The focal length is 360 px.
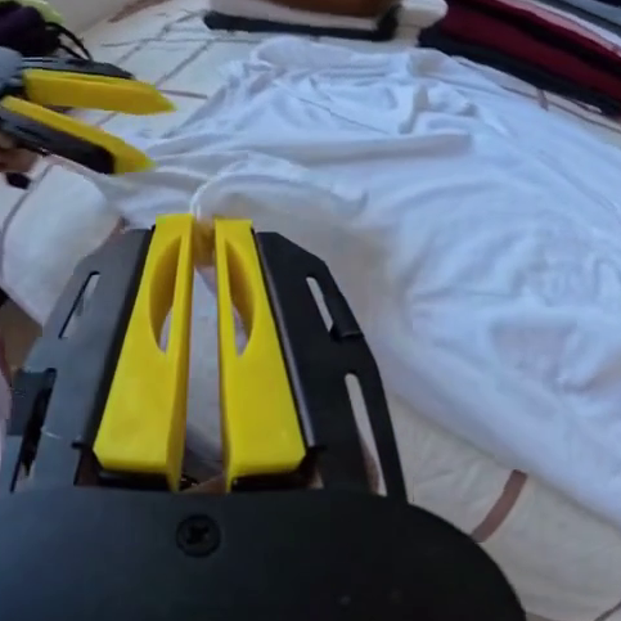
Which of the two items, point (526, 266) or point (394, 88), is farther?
point (394, 88)

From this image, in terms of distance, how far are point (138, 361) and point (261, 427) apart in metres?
0.03

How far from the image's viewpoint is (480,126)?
365 mm

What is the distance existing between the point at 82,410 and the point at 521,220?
34.2 centimetres

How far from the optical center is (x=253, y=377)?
0.247 ft

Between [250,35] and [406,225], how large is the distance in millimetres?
529

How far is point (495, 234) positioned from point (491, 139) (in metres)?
0.14

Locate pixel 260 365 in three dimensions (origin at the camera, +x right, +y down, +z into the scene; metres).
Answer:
(-0.010, 0.012, 0.077)

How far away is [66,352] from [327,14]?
0.64 m

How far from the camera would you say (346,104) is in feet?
1.28

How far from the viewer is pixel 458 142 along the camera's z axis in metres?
0.35

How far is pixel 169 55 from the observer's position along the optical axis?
52.0cm

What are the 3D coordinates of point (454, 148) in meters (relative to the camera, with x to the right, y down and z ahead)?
(0.156, -0.158, 0.343)

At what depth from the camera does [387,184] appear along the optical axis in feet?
1.02

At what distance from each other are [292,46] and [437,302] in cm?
45.3

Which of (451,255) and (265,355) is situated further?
(451,255)

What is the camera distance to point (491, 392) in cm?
22.7

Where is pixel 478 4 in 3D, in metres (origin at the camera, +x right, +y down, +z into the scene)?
(0.271, -0.403, 0.377)

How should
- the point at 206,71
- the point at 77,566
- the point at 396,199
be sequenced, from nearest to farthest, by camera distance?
the point at 77,566, the point at 396,199, the point at 206,71

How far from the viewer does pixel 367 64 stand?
17.46 inches

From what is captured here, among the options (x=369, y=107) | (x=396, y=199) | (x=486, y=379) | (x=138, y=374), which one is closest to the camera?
(x=138, y=374)

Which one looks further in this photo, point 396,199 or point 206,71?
point 206,71

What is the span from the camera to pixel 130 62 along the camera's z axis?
1.738 feet
